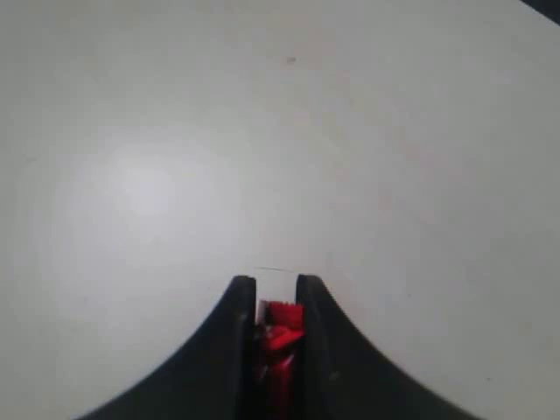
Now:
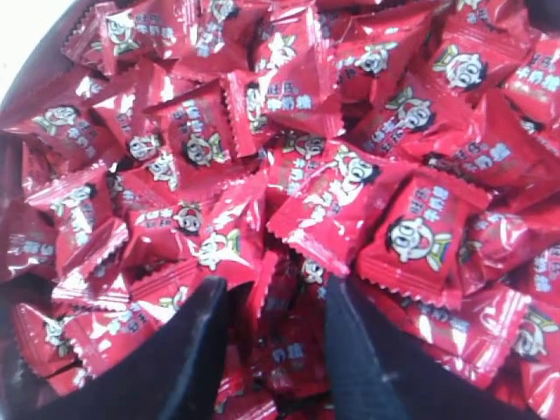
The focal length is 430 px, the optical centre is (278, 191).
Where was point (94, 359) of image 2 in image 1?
out of view
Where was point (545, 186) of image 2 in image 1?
out of view
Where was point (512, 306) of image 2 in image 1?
out of view
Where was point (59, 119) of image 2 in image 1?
out of view
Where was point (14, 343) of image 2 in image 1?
out of view
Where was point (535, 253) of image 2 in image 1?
out of view
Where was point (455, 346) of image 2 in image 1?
out of view
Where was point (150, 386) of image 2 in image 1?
on the gripper
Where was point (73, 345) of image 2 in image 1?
out of view
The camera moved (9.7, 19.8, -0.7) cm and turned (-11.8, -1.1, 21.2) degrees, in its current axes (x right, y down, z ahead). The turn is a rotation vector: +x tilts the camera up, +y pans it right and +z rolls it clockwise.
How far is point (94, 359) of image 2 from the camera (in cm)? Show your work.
In image 1: out of view, so can't triangulate
Depth by eye ≈ 13.9 cm
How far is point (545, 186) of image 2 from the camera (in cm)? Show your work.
In image 1: out of view, so can't triangulate
Depth by eye ≈ 12.4 cm
